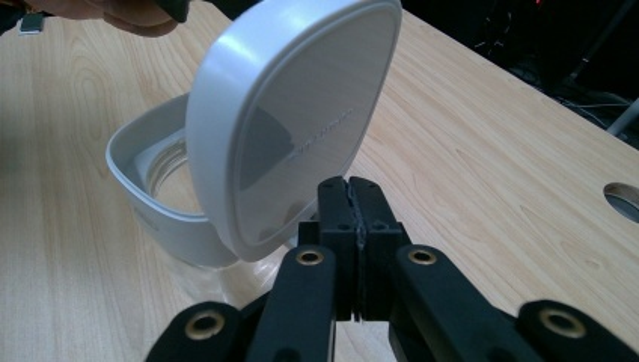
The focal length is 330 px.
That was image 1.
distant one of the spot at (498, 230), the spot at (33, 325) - The spot at (498, 230)
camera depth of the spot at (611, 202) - 0.30m
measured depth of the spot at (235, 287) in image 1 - 0.21m
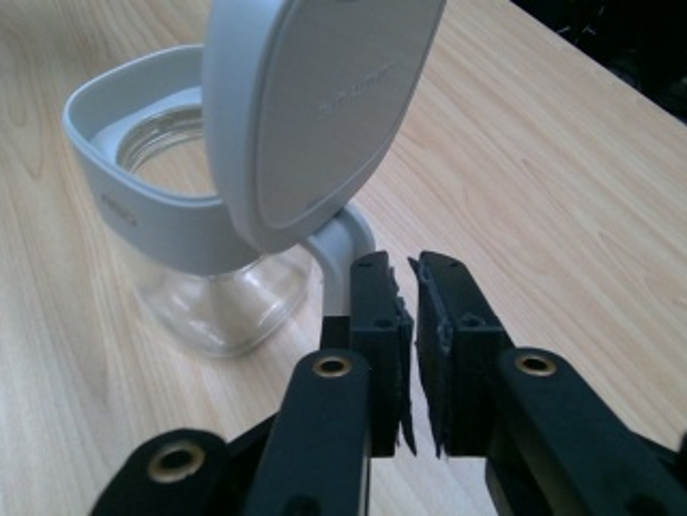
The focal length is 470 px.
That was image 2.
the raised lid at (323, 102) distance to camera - 0.11m
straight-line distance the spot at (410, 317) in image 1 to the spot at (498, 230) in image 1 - 0.23m
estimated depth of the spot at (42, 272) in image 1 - 0.21m
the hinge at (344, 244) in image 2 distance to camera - 0.15m
